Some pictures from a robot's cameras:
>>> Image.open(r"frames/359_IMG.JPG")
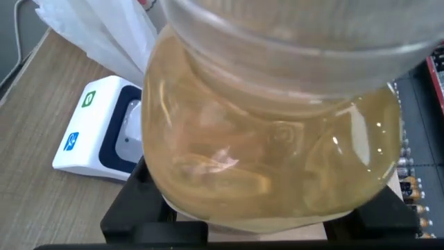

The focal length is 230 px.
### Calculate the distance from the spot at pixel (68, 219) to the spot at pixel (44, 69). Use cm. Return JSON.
{"result_cm": 14.9}

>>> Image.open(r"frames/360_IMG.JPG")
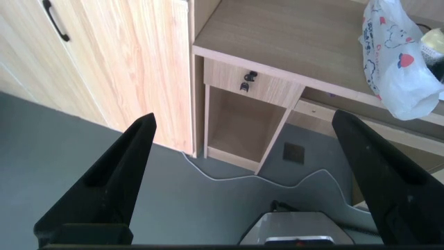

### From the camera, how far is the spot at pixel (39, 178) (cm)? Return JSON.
{"result_cm": 103.1}

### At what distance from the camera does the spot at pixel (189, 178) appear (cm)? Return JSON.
{"result_cm": 108.4}

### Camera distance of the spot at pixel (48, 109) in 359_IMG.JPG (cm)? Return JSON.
{"result_cm": 21.7}

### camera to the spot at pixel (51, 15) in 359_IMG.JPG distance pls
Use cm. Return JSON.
{"result_cm": 20.6}

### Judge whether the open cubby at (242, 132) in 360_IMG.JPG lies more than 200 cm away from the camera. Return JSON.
{"result": false}

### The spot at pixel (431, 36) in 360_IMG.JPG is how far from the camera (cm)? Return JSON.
{"result_cm": 45.1}

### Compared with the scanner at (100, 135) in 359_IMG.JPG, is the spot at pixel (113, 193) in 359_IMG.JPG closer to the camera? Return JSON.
{"result": false}

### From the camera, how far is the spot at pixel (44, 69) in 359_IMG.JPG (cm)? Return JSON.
{"result_cm": 22.0}

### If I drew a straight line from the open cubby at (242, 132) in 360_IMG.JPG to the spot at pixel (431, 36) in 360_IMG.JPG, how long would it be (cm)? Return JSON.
{"result_cm": 74.8}

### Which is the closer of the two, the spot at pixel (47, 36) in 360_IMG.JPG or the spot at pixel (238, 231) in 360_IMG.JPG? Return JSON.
{"result": "spot at pixel (47, 36) in 360_IMG.JPG"}

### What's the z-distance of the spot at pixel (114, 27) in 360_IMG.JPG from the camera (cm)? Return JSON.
{"result_cm": 59.7}

